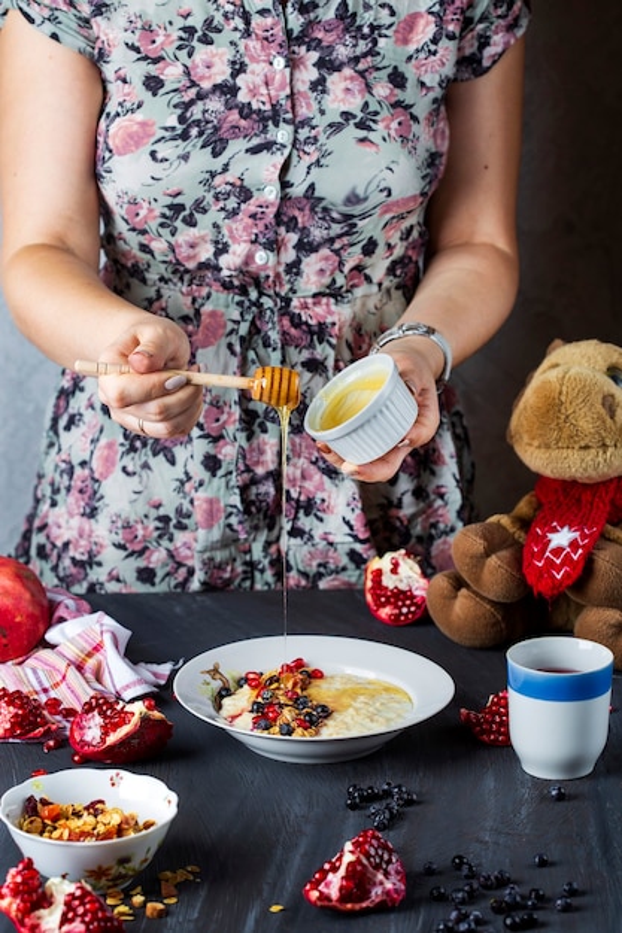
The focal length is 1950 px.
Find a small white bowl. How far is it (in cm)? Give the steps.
Position in the image: (363, 410)
Opposite edges: (324, 441), (401, 379)
Size in the image = sqrt((401 - 324)^2 + (441 - 379)^2) = 99 px
Actual size: about 7.8 cm
Distance from the camera = focal length * actual size / size in the image = 1950 * 7.8 / 99 = 153.6 cm
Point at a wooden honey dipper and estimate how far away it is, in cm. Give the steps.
Position in the image: (260, 383)
Opposite edges: (75, 365), (299, 389)
Size in the image = sqrt((299 - 75)^2 + (389 - 365)^2) = 225 px
Actual size: about 18.0 cm
Distance from the camera = focal length * actual size / size in the image = 1950 * 18.0 / 225 = 156.0 cm
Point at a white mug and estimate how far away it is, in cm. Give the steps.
Position in the image: (558, 704)
Opposite edges: (557, 780), (560, 635)
Size in the image = sqrt((560 - 557)^2 + (780 - 635)^2) = 145 px
Actual size: about 10.4 cm
Distance from the camera = focal length * actual size / size in the image = 1950 * 10.4 / 145 = 139.9 cm
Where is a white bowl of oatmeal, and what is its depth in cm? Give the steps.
Position in the image: (313, 695)
Opposite edges: (173, 689), (451, 698)
Size in the image = sqrt((451 - 173)^2 + (698 - 689)^2) = 278 px
Actual size: about 21.4 cm
Distance from the camera = focal length * actual size / size in the image = 1950 * 21.4 / 278 = 150.1 cm
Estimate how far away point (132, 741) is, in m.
1.420
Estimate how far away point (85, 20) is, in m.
1.766
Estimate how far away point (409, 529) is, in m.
1.944
